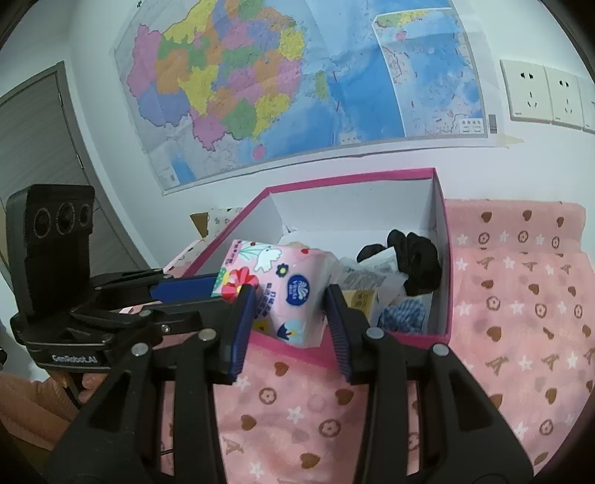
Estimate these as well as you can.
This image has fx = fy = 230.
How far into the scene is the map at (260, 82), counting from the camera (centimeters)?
33.5 centimeters, roughly.

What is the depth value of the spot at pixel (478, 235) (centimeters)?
Looks like 26.4 centimeters.

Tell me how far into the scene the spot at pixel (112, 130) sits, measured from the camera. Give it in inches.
The spot at pixel (112, 130) sits about 28.5 inches away.

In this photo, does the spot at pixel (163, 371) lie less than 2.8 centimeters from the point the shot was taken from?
no

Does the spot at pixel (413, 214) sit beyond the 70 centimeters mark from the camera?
no

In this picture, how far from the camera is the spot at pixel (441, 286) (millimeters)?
183 millimeters.

